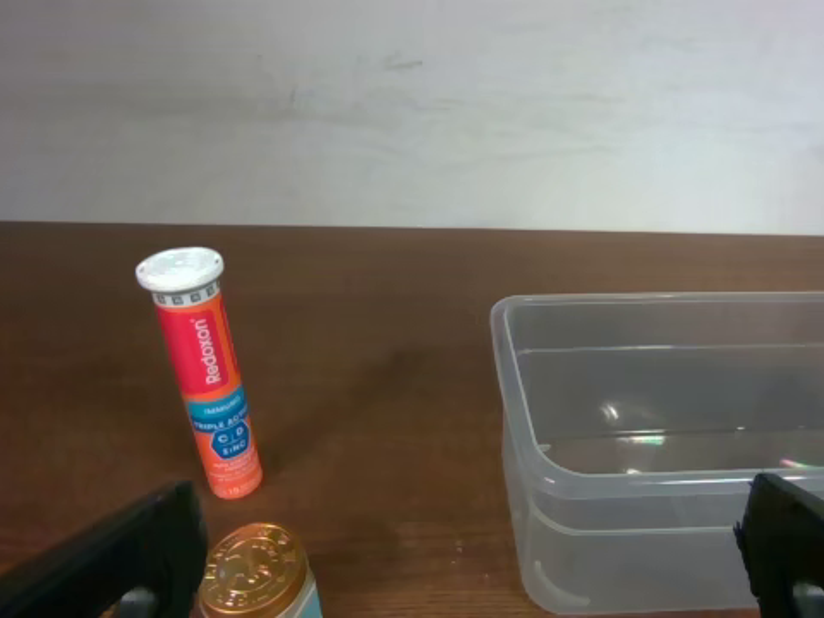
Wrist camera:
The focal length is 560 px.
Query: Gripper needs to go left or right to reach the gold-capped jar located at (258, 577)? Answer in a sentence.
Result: To center on the gold-capped jar located at (258, 577), the arm must translate left.
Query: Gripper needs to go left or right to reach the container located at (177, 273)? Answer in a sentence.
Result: To center on the container located at (177, 273), the arm must translate left.
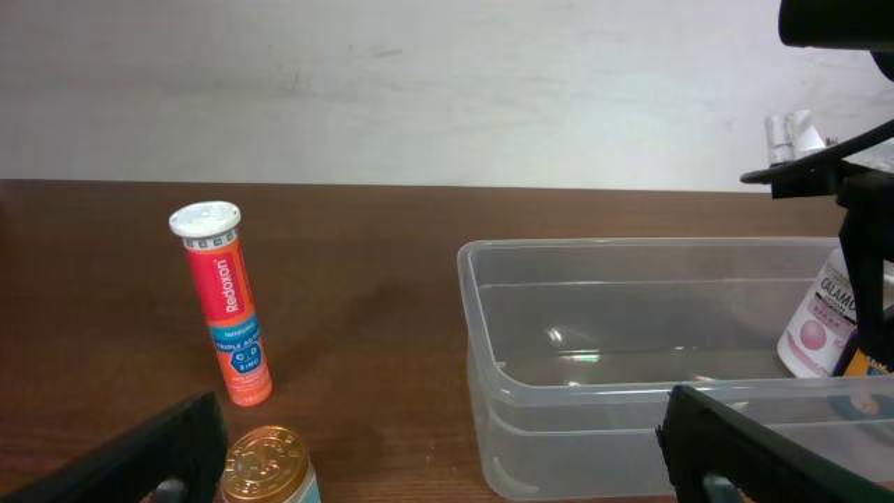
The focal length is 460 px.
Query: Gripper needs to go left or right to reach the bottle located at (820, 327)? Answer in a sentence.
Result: To center on the bottle located at (820, 327), the arm must translate right.
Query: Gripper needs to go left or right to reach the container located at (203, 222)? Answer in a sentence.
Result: To center on the container located at (203, 222), the arm must translate left.
